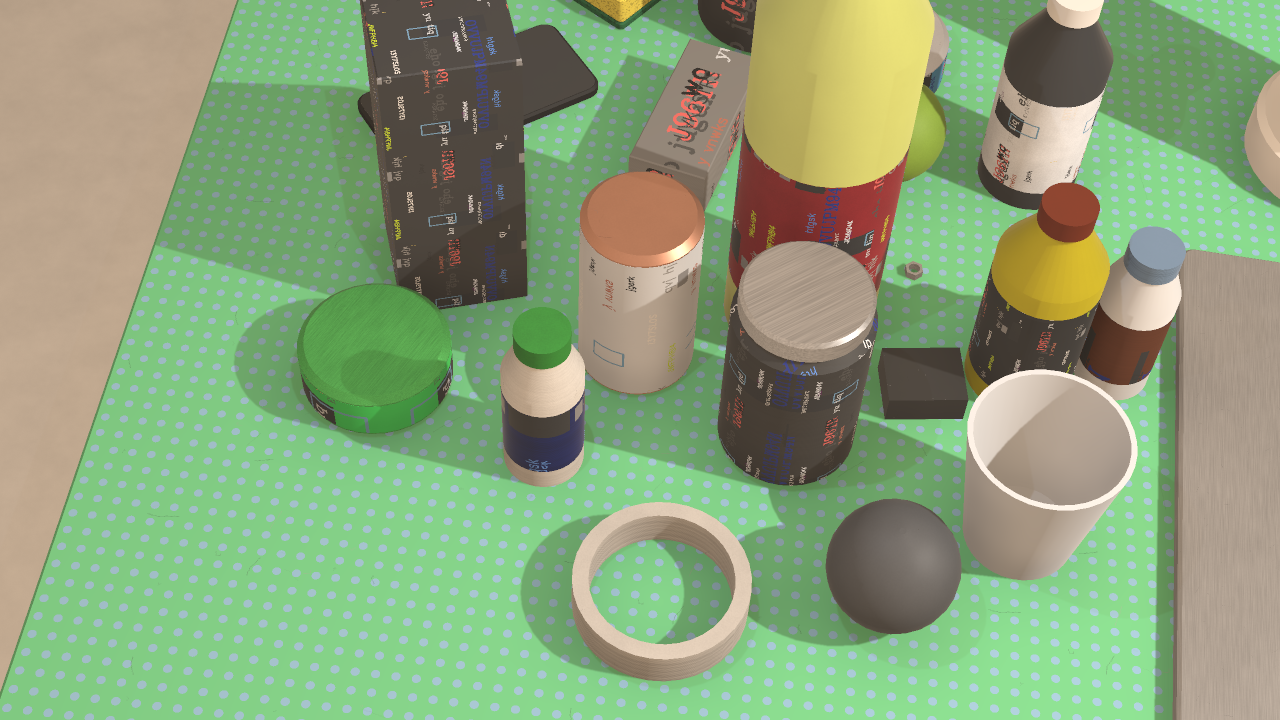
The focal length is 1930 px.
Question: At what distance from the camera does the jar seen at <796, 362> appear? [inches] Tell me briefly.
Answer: Around 38.1 in.

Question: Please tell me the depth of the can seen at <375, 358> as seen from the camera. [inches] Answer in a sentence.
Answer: The depth is 41.6 in.

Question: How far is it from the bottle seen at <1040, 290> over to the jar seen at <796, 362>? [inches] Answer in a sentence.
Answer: They're about 5.6 in apart.

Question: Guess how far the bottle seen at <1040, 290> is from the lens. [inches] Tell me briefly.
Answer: Close to 39.7 in.

